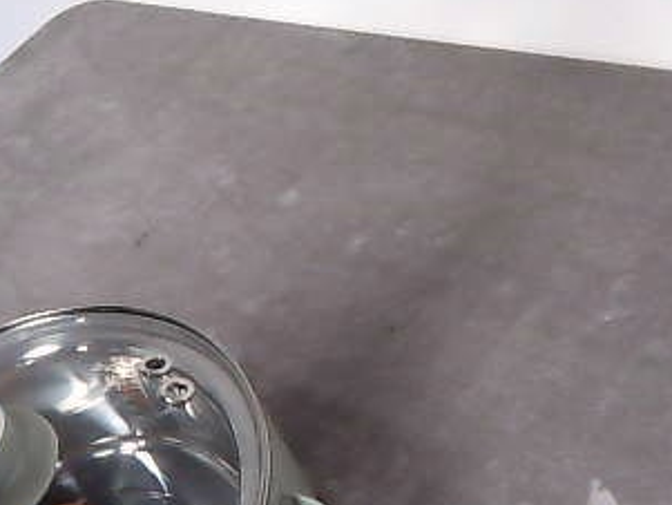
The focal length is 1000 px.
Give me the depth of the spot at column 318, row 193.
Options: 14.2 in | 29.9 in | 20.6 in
29.9 in

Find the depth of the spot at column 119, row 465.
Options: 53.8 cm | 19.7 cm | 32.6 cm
53.8 cm

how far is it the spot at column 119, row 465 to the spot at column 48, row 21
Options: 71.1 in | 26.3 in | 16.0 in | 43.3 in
26.3 in

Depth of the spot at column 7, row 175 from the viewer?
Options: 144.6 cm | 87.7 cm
87.7 cm

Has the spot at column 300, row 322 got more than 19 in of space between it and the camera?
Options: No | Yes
Yes

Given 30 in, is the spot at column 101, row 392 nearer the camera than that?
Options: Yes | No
Yes

